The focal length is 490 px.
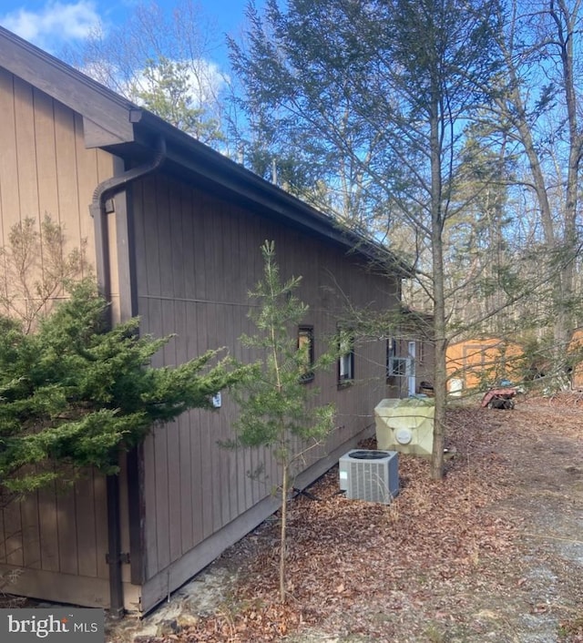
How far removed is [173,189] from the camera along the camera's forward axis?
13.9 ft

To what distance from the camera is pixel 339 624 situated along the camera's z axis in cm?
353

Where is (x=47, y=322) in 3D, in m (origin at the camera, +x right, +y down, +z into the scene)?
(-1.56, 0.01, 3.17)

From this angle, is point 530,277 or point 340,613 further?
point 530,277

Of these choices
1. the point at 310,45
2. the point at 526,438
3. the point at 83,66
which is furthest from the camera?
the point at 83,66

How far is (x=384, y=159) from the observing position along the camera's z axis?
6777 millimetres

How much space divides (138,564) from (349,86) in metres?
5.99

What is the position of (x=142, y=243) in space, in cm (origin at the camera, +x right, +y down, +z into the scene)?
(-115, -60, 382)

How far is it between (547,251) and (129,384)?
5.78 meters

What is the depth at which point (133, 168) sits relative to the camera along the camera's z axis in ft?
11.8

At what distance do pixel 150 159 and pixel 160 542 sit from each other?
9.58ft

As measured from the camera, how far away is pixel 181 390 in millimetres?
3193

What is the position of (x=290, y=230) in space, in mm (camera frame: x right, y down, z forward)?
(-18, -1218, 6641)

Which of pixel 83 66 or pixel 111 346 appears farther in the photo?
pixel 83 66

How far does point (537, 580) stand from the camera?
4.18 metres

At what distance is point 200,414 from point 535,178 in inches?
625

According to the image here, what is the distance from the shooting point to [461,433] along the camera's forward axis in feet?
34.0

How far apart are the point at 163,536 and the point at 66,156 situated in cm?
305

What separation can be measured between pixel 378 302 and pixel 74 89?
8.19m

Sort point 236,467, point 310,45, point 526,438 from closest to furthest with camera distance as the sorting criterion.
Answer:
point 236,467, point 310,45, point 526,438

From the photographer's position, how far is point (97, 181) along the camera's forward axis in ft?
12.1

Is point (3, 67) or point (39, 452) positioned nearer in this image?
point (39, 452)

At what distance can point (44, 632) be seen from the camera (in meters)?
3.16
